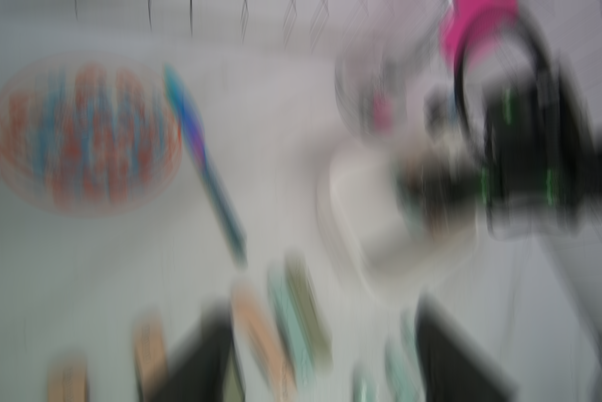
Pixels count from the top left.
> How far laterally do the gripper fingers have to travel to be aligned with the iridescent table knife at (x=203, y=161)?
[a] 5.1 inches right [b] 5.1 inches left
[b] 5.1 inches left
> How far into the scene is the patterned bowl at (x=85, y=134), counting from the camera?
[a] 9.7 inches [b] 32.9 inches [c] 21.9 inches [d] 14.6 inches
[a] 9.7 inches
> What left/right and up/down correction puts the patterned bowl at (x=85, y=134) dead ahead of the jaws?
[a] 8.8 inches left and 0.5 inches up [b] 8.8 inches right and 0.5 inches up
[a] 8.8 inches left and 0.5 inches up
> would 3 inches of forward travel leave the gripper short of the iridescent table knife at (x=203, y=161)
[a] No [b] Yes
[b] Yes
